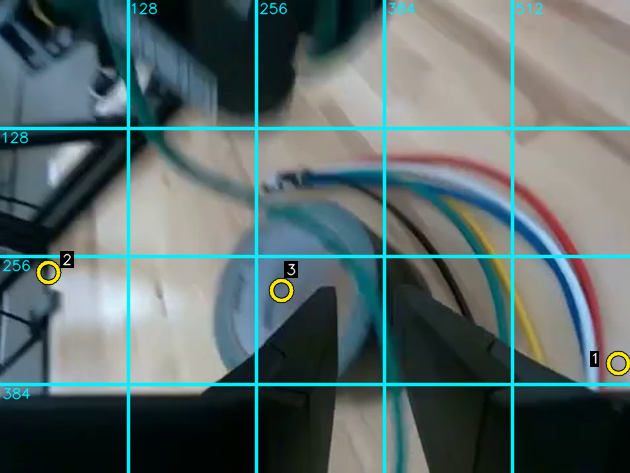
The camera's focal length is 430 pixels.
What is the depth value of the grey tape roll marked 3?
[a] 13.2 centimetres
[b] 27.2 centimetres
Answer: [b] 27.2 centimetres
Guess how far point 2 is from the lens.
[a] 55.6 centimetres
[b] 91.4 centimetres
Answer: [a] 55.6 centimetres
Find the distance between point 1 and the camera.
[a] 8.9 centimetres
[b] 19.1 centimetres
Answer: [b] 19.1 centimetres
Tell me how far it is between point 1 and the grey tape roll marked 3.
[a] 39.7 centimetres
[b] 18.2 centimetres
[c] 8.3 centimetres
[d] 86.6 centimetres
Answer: [b] 18.2 centimetres
